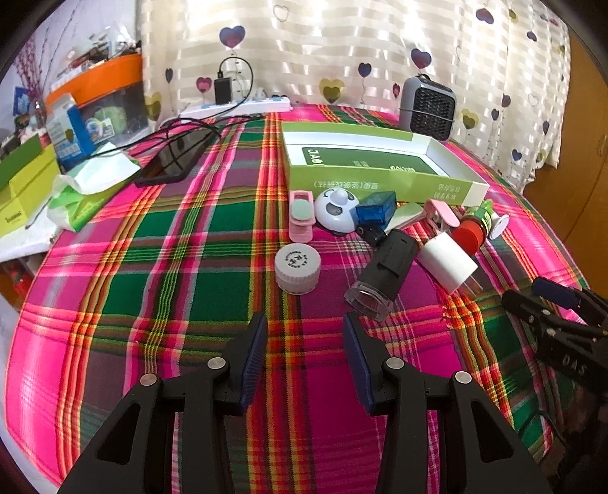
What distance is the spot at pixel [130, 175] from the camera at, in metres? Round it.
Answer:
Around 0.22 m.
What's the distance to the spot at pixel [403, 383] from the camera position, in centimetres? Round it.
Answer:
Somewhere near 6 cm.
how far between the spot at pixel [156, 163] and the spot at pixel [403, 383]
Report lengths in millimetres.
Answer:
Looks like 335 mm.
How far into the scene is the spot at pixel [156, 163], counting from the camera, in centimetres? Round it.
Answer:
Around 25 cm.
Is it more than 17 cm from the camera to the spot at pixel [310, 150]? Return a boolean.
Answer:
True
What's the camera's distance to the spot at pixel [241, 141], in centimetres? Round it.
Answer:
Looks like 30 cm.
